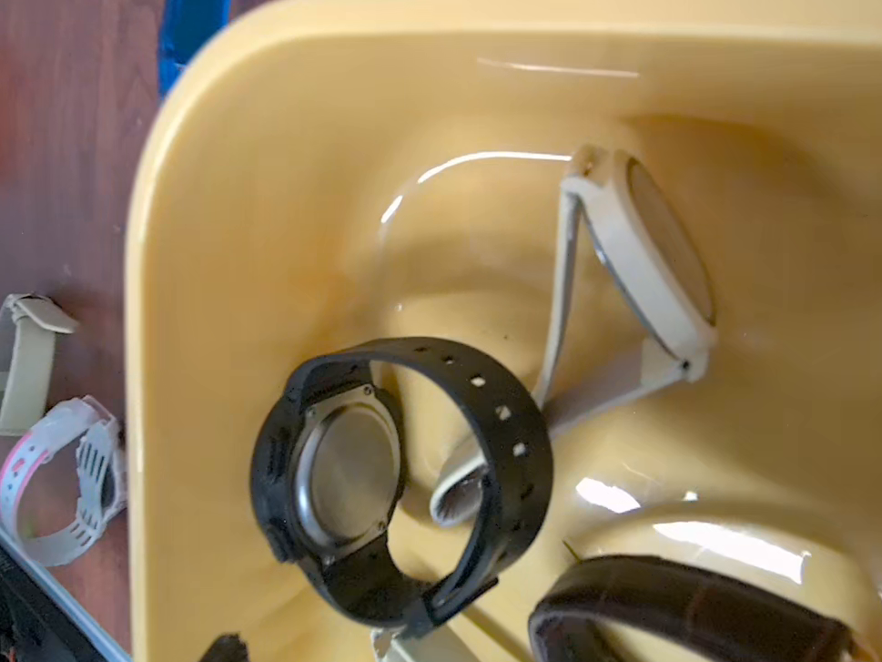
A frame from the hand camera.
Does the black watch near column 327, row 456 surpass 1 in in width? yes
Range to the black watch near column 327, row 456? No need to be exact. 14 cm
